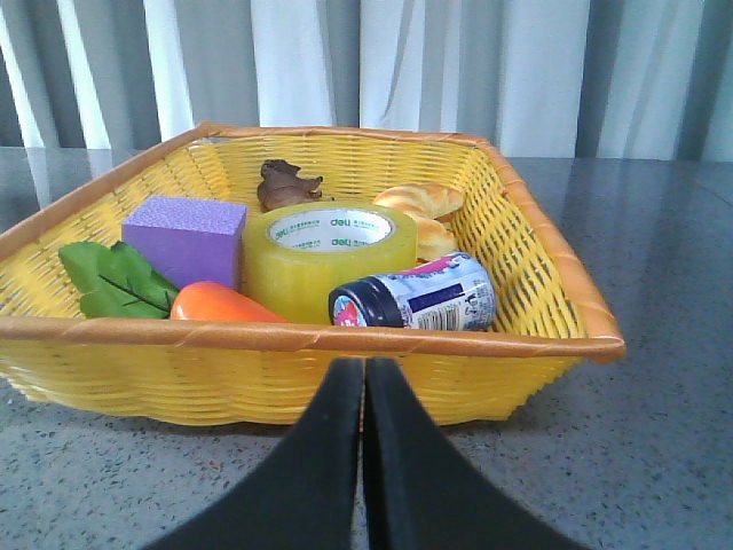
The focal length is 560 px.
The distance between the camera and the point at (109,128) comes out to 76.7 cm.
From the lens, the point at (244,160) is about 54.7 cm away.
Measured from the camera, the point at (362,339) is 20.9 cm away.
The segment joining the point at (284,486) and the point at (244,160) has a length of 50.6 cm.
